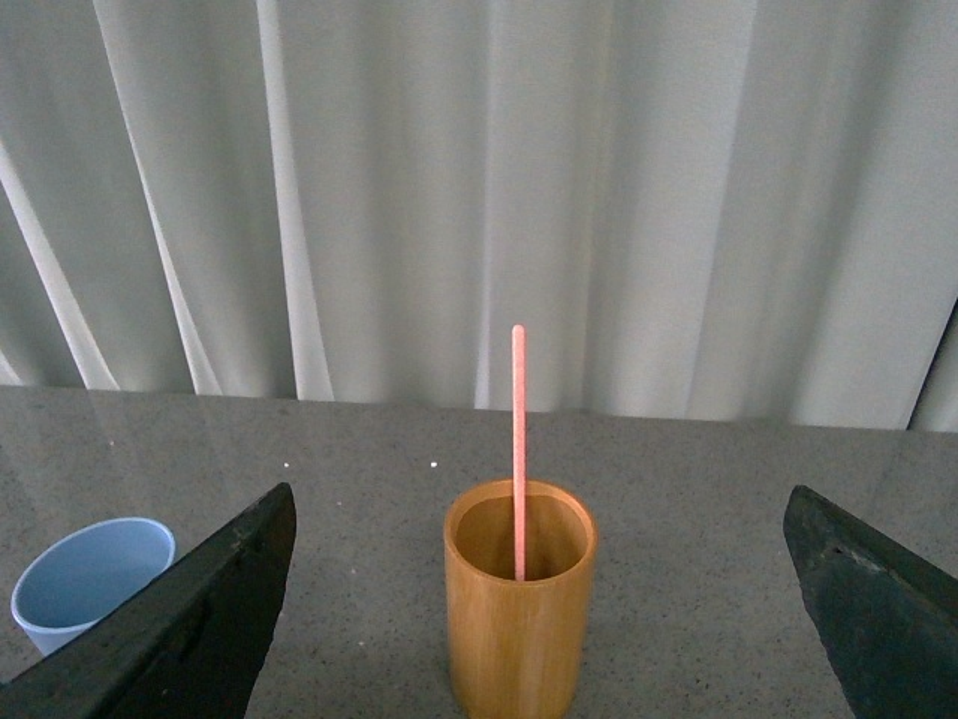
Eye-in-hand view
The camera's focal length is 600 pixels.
forward end effector travel left to the pinkish-orange chopstick - 22.9 cm
distance from fingertips to the blue cup - 35.9 cm
